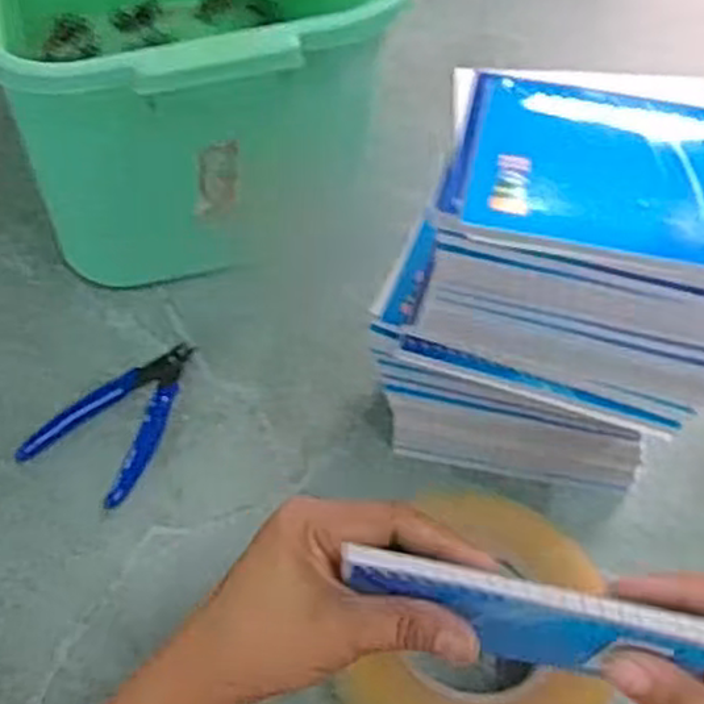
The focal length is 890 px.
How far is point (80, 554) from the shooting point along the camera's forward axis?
0.48 meters

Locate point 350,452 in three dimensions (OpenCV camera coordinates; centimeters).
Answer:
(-0.3, 6.1, 53.7)

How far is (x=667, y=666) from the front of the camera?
0.33 meters

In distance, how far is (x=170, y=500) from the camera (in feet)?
1.67

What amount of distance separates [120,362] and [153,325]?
0.119 feet

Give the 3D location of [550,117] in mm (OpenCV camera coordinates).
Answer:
(74, -90, 378)

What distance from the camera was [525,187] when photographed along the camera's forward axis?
358mm

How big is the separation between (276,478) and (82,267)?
19.8 cm

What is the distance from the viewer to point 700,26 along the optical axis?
805 mm

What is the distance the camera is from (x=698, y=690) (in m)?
0.33

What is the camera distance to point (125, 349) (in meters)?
0.56

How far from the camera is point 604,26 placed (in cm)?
81.0

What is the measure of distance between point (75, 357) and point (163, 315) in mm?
66

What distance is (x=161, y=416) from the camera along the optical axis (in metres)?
0.54

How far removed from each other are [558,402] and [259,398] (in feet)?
0.61

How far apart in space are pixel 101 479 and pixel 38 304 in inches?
5.57

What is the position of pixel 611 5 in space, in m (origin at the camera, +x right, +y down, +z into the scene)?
(0.205, -0.282, 0.820)
